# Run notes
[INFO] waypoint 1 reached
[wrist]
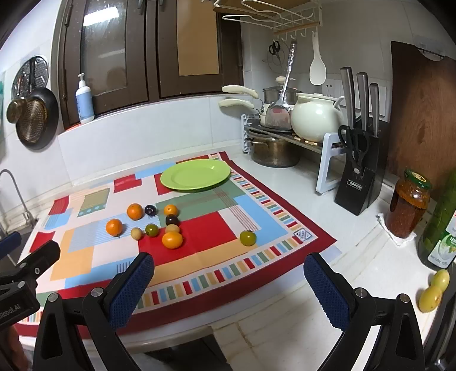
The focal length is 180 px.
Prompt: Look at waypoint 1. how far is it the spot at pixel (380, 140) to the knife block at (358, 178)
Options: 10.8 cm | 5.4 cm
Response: 10.8 cm

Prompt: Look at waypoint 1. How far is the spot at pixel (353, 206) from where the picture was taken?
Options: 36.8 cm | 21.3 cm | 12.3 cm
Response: 36.8 cm

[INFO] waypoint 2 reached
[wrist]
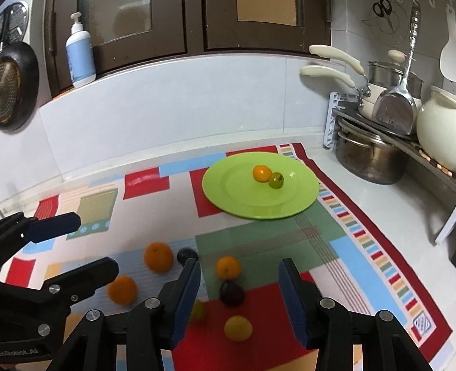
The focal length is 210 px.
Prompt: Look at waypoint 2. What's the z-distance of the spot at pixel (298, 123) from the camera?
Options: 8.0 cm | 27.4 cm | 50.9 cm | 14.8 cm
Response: 50.9 cm

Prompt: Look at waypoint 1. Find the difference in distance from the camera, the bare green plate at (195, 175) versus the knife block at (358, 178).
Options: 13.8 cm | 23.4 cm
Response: 23.4 cm

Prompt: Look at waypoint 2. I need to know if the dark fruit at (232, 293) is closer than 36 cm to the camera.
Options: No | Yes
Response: Yes

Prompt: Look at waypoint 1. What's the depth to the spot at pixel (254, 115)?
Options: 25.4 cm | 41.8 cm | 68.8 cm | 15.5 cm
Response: 68.8 cm

